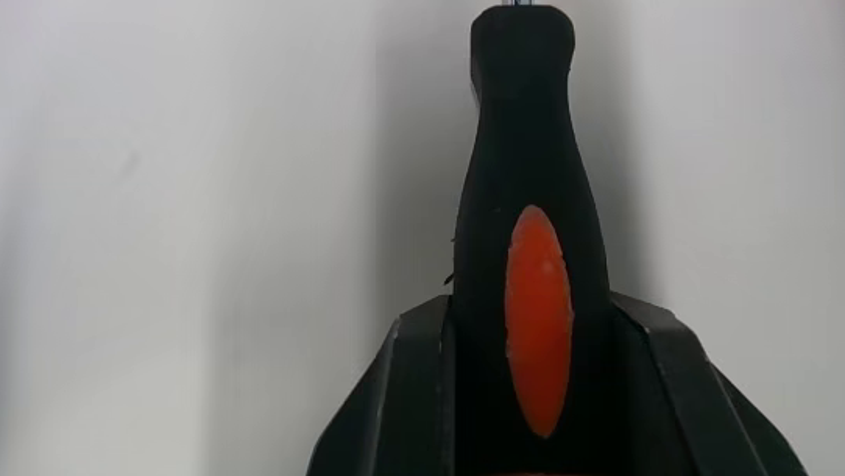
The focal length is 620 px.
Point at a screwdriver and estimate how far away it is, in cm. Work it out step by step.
Location: (532, 283)
Endpoints: (458, 230), (599, 228)
Apparent size = √((599 − 458)² + (230 − 228)²) = 141 px
True size ≈ 1.9 cm
Depth = focal length × true size ÷ apparent size = 620 × 1.9 ÷ 141 = 8.4 cm
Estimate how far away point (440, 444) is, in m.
0.061
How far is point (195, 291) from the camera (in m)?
0.104
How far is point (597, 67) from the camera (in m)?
0.114
